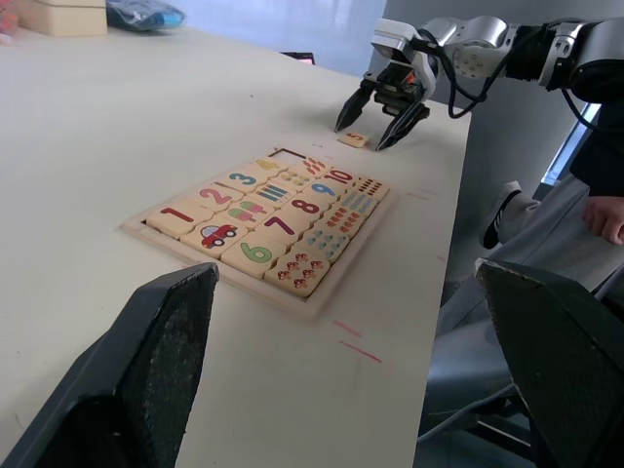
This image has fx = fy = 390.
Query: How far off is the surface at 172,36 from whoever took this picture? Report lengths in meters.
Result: It's roughly 0.764 m from the lens.
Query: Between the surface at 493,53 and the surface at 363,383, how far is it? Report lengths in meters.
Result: It's about 0.416 m.
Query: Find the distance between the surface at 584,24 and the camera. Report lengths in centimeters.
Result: Its depth is about 40.1 cm.
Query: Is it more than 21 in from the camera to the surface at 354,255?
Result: No
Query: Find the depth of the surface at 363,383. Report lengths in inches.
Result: 6.7 in or so.
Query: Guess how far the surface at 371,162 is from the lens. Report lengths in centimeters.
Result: 40.8 cm from the camera.
